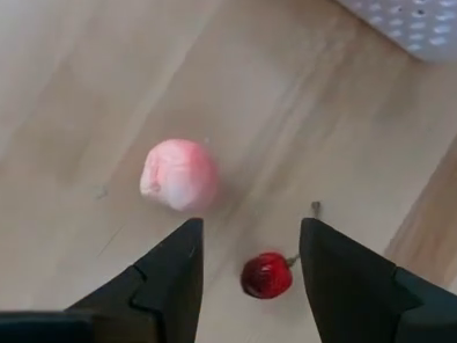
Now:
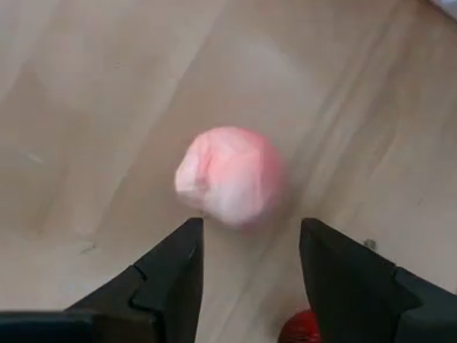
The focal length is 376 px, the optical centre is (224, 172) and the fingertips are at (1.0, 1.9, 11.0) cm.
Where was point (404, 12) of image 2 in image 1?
[346, 29]
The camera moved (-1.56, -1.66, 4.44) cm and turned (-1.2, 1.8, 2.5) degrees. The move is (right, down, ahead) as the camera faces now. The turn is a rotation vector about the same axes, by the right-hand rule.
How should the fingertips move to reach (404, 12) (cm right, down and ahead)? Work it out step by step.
Match in image 1: (346, 29)
Lens distortion: small
With the camera's turn undone = (346, 29) rotated by (1.2, -1.8, -2.5) degrees = (328, 16)
Shift in x = 328 − 404 = -76 px
Pixels from centre = 328 − 224 = 104 px
Depth = (focal length × move right − pixels from centre × move ahead) / shift = (376 × (-1.56) − 104 × 4.44) / (-76) = (-586.56 − 461.76) / (-76) = -1048.32 / (-76) = 13.8 cm
Right of the camera = (x − centre x) × depth / focal length = (404 − 224) × 13.8 / 376 = 6.6 cm
Down from the camera = (y − centre y) × depth / focal length = (12 − 172) × 13.8 / 376 = -5.9 cm
From the fingertips = (right, down, depth) − fingertips = (6.6, -5.9, 13.8) − (1.0, 1.9, 11.0) = (5.6, -7.8, 2.8) cm
Would closing now pinch that exact spot? no
